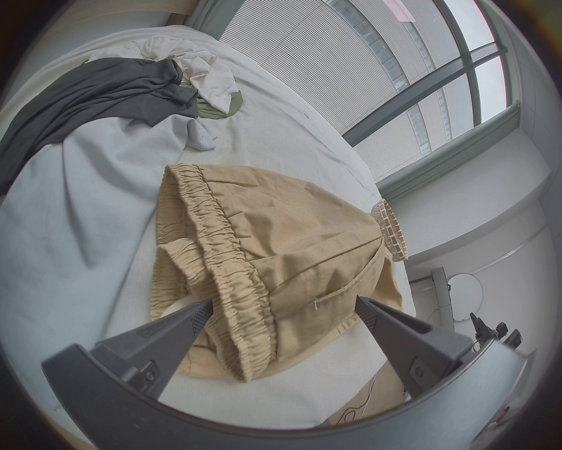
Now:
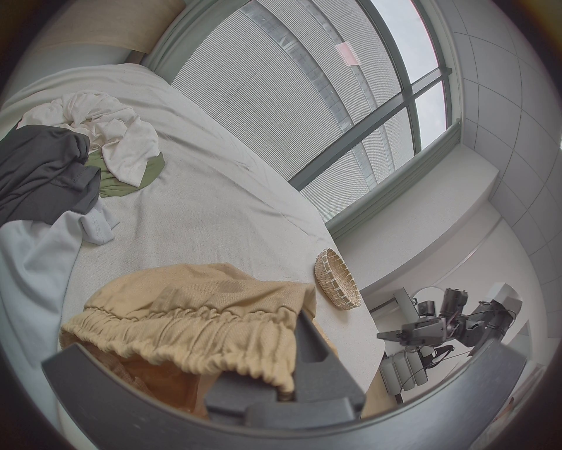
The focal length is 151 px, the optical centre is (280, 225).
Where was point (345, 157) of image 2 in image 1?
[401, 116]
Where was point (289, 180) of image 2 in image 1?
[342, 135]
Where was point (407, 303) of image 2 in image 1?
[442, 284]
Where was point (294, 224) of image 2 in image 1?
[352, 174]
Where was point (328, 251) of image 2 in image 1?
[384, 203]
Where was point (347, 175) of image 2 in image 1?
[403, 136]
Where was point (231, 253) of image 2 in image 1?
[308, 180]
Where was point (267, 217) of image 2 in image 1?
[330, 160]
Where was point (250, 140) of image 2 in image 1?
[303, 92]
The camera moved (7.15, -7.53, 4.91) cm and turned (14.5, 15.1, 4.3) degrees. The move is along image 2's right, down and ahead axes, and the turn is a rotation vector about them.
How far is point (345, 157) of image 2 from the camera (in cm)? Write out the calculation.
Match in image 1: (401, 116)
Lens distortion: too large to triangulate
Depth by eye ≈ 133.3 cm
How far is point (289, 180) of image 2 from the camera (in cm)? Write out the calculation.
Match in image 1: (342, 135)
Lens distortion: too large to triangulate
Depth by eye ≈ 151.5 cm
